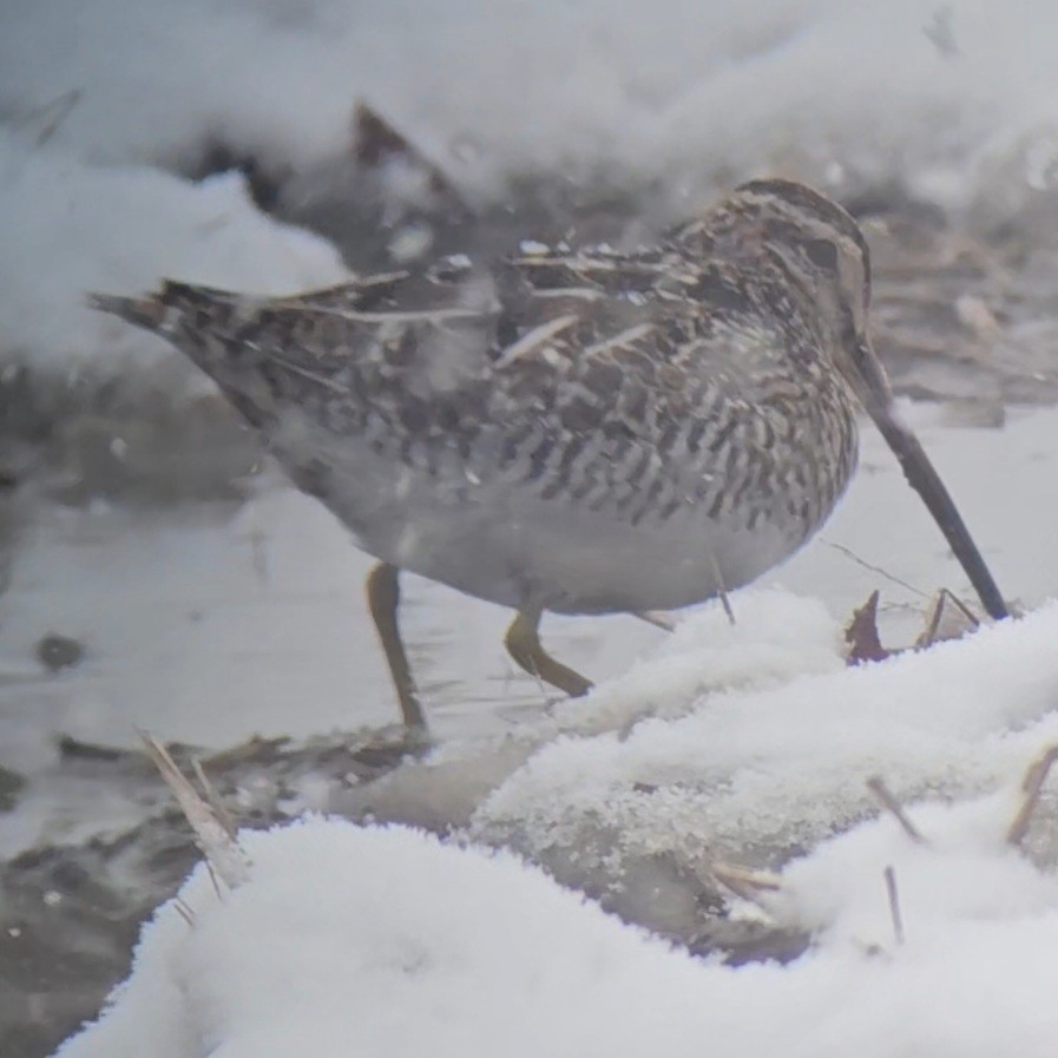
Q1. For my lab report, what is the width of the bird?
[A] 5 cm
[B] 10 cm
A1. B

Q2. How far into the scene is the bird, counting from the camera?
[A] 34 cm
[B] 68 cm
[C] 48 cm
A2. B

